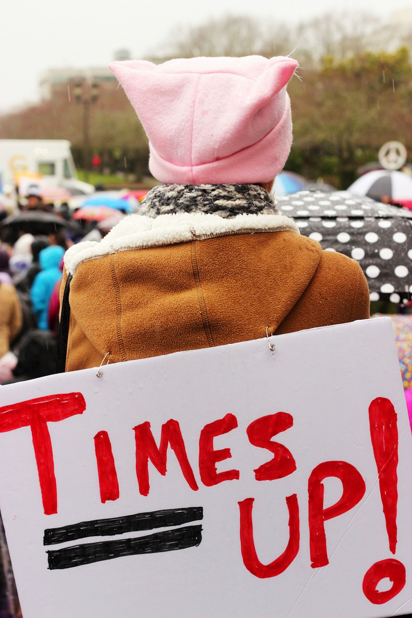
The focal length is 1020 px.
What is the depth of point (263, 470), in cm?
150.3
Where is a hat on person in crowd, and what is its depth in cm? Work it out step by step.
Location: (213, 117)
Opposite edges: (128, 96), (291, 132)
Size in pixels = √((291 − 128)² + (132 − 96)²) = 167 px
Actual size ≈ 25.3 cm
Distance from the camera = focal length × actual size ÷ size in pixels = 1020 × 25.3 ÷ 167 = 154.5 cm
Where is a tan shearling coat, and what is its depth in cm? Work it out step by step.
Location: (201, 285)
Opposite edges: (60, 297), (362, 272)
Size in pixels = √((362 − 60)² + (297 − 272)²) = 303 px
Actual size ≈ 44.6 cm
Distance from the camera = focal length × actual size ÷ size in pixels = 1020 × 44.6 ÷ 303 = 150.1 cm
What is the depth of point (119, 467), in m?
1.502
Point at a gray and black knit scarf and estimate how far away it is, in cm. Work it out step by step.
Location: (209, 200)
Opposite edges: (143, 200), (273, 200)
Size in pixels = 273 − 143 = 130 px
Actual size ≈ 19.7 cm
Distance from the camera = focal length × actual size ÷ size in pixels = 1020 × 19.7 ÷ 130 = 154.6 cm
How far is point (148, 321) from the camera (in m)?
1.485
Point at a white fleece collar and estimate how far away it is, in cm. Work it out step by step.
Location: (172, 233)
Opposite edges: (66, 251), (292, 220)
Size in pixels = √((292 − 66)² + (251 − 220)²) = 228 px
Actual size ≈ 34.0 cm
Distance from the camera = focal length × actual size ÷ size in pixels = 1020 × 34.0 ÷ 228 = 152.1 cm
